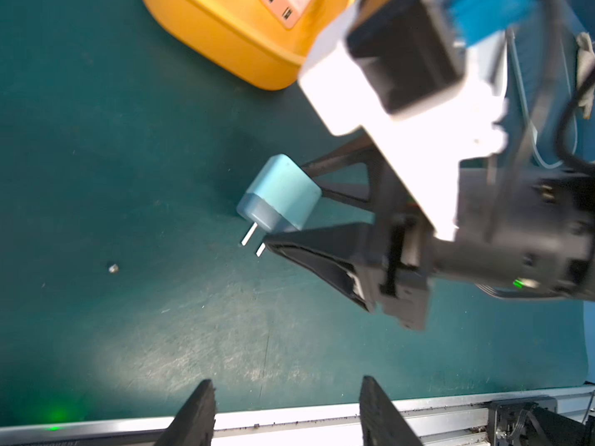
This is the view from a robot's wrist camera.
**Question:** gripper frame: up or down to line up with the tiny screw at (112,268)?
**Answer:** Down.

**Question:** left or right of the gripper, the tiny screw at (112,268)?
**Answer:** Left.

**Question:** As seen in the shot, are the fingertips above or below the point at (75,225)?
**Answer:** Below.

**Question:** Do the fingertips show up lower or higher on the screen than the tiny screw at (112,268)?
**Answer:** Lower.

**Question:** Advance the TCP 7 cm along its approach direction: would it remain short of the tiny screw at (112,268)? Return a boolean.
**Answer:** True

